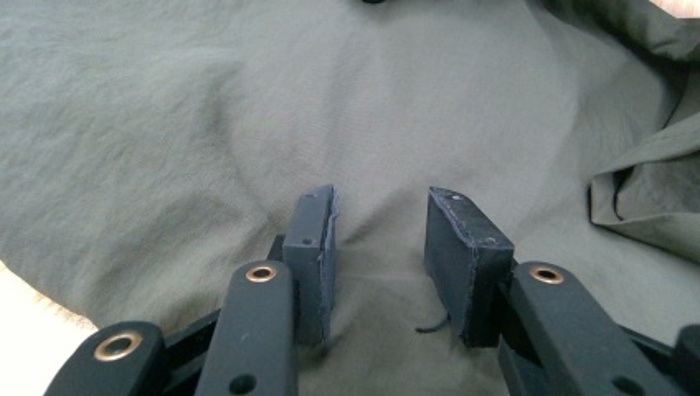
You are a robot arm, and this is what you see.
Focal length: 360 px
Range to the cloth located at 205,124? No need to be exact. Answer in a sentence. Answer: The cloth located at 205,124 appears at a camera distance of 106 mm.
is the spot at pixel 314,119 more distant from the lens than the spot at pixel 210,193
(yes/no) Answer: Yes
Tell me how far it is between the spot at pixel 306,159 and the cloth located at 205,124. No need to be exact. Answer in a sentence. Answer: Measured point to point, the spot at pixel 306,159 and the cloth located at 205,124 are 31 mm apart.
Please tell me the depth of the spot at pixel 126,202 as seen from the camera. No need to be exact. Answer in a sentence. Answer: The estimated depth of the spot at pixel 126,202 from the camera is 93 mm.
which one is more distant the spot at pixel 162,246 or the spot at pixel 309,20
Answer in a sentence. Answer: As for the spot at pixel 162,246 and the spot at pixel 309,20, the farther away is the spot at pixel 309,20.
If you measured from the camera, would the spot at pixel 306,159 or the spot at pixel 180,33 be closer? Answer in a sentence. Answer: Of the spot at pixel 306,159 and the spot at pixel 180,33, the shallower in depth is the spot at pixel 306,159.
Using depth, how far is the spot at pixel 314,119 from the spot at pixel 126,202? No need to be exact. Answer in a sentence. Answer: The straight-line distance between the spot at pixel 314,119 and the spot at pixel 126,202 is 59 mm.
